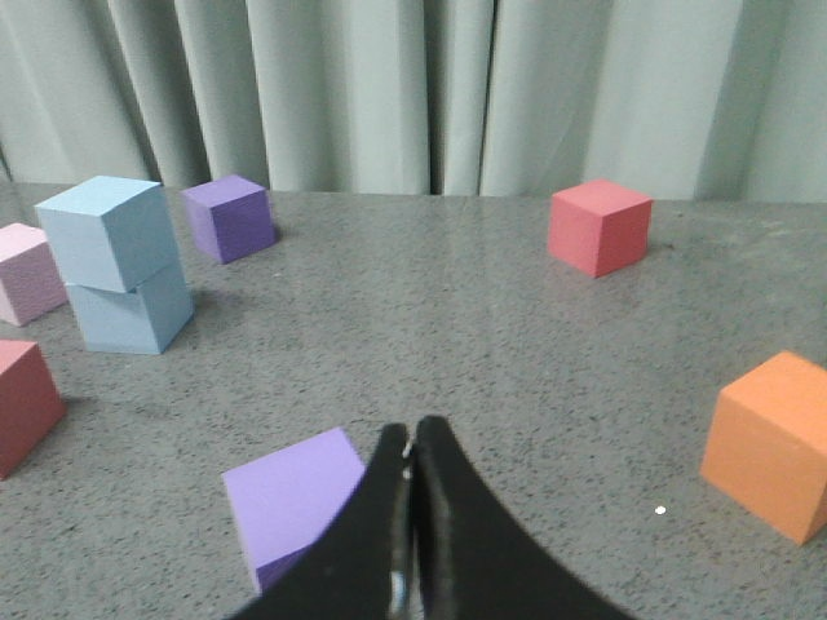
Operator: Before the grasp: does the purple cube at (228, 209) fit within a 6 centimetres grip aperture? Return a boolean.
Robot: False
Operator: Which one is more distant from the lens: the purple cube at (228, 209) or the orange cube at (765, 459)?
Robot: purple cube
Operator: How far does the lilac cube at (288, 494) sit from the purple cube at (228, 209)? (in centimetres) Round it. Digits only.
Robot: 37
